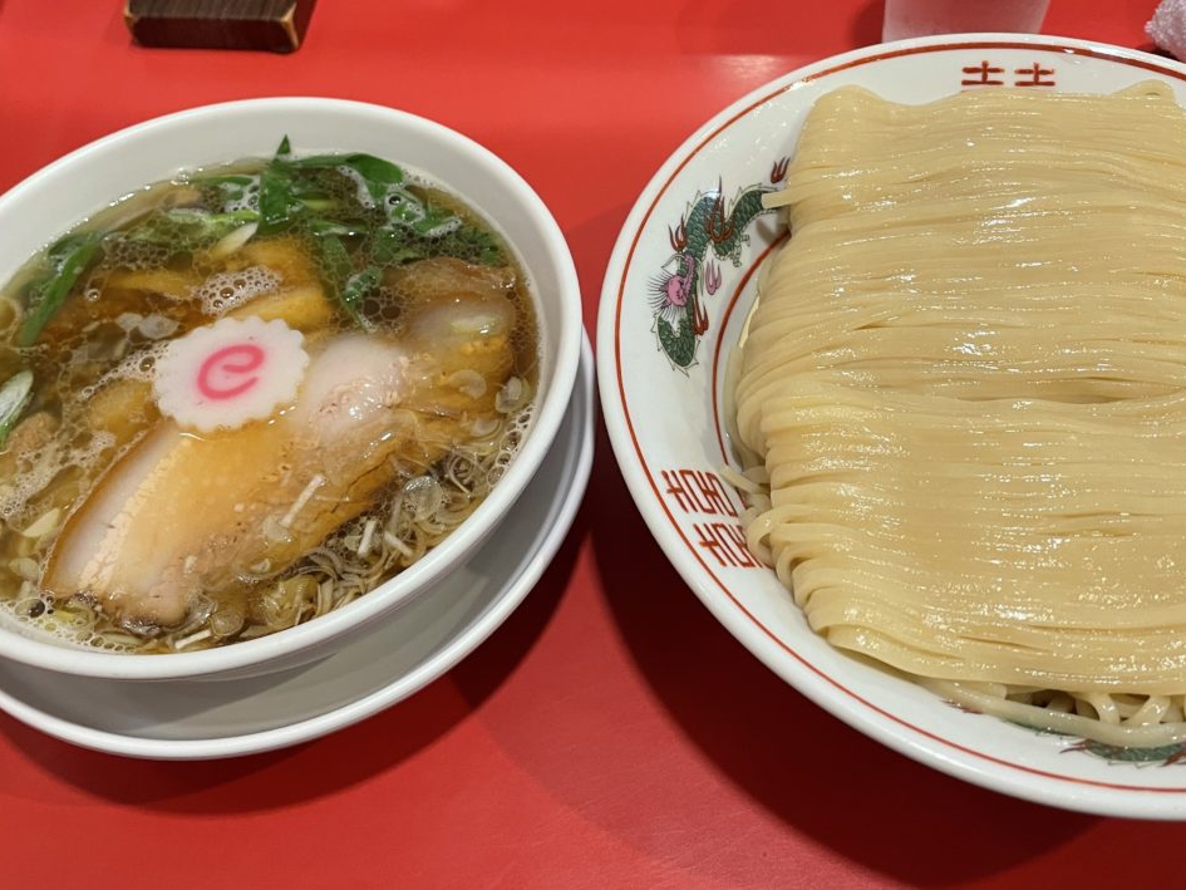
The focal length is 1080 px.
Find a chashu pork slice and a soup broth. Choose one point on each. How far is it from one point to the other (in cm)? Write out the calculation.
Chashu pork slice: at (283, 465), depth: about 26.5 cm
Soup broth: at (202, 470), depth: about 26.1 cm
Gap across the image: about 1.8 cm
Depth gap = 26.5 - 26.1 = 0.4 cm
Total distance = sqrt(gap across the image^2 + depth gap^2) = sqrt(1.8^2 + 0.4^2) = 1.8 cm
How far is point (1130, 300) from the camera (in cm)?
27.3
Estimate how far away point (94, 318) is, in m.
0.29
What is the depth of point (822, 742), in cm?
26.3
